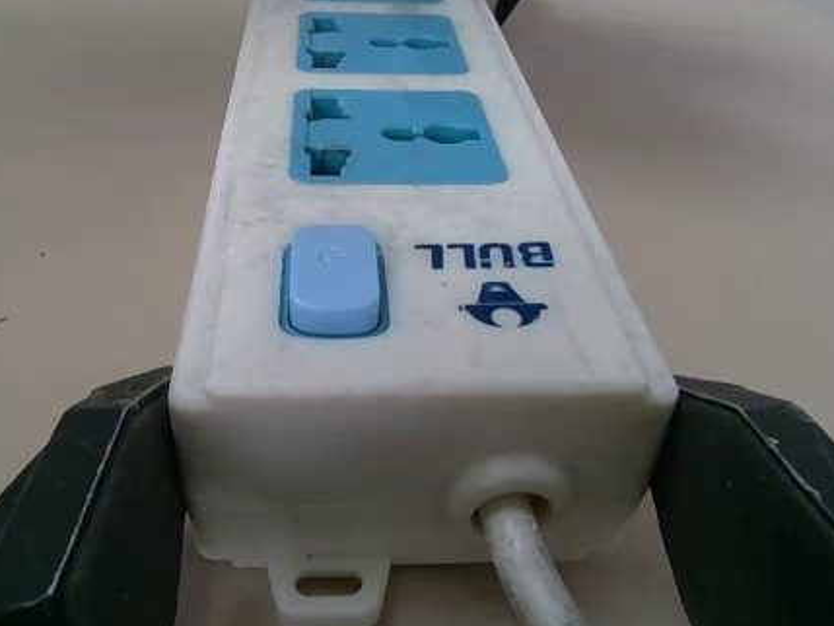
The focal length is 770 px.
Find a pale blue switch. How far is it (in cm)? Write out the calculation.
Location: (329, 282)
Opposite edges: (288, 280), (380, 280)
Size in the image = 380 - 288 = 92 px
Real size ≈ 1.0 cm
Depth = focal length * real size / size in the image = 770 * 1.0 / 92 = 8.4 cm
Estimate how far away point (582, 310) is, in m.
0.087
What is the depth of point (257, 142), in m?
0.115
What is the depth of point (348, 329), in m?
0.083
